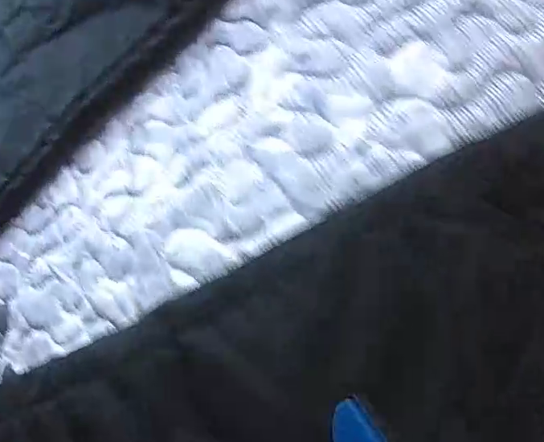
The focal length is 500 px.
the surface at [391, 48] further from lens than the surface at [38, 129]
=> no
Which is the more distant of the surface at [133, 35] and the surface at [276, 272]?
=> Looks like the surface at [133, 35].
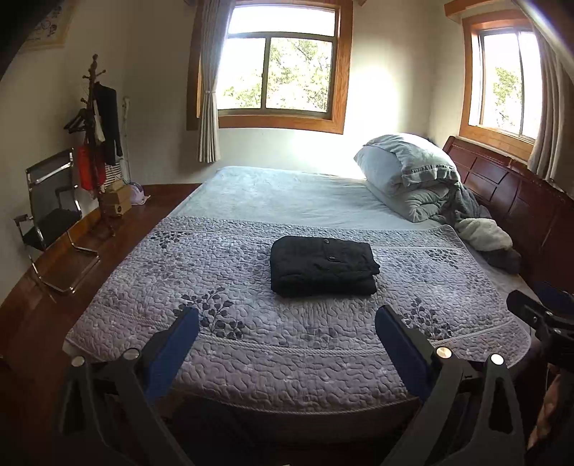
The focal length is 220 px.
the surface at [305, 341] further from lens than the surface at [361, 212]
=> no
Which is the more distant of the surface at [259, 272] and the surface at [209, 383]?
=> Looks like the surface at [259, 272].
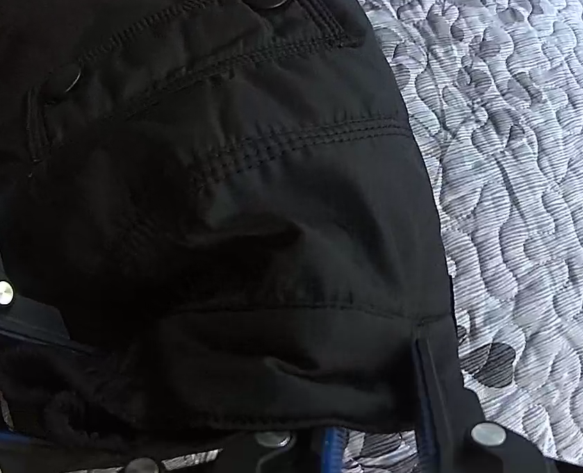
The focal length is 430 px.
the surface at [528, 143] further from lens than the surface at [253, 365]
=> yes
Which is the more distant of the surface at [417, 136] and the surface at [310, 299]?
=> Looks like the surface at [417, 136].
